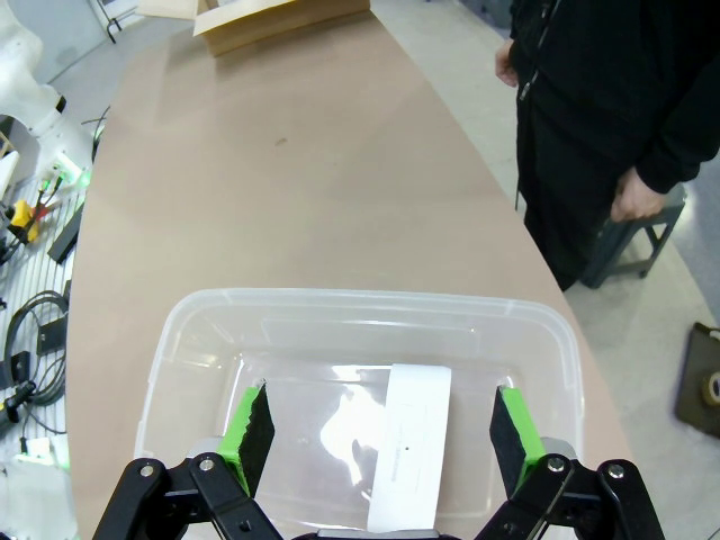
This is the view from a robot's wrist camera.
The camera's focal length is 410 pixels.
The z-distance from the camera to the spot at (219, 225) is 0.495m.
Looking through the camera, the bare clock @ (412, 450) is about 0.276m away.
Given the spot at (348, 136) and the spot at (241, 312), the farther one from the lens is the spot at (348, 136).
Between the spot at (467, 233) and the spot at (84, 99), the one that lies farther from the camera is the spot at (84, 99).
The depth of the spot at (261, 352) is 0.406m.
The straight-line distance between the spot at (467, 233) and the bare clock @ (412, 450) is 0.251m.
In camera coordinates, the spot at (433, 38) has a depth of 2.156m.
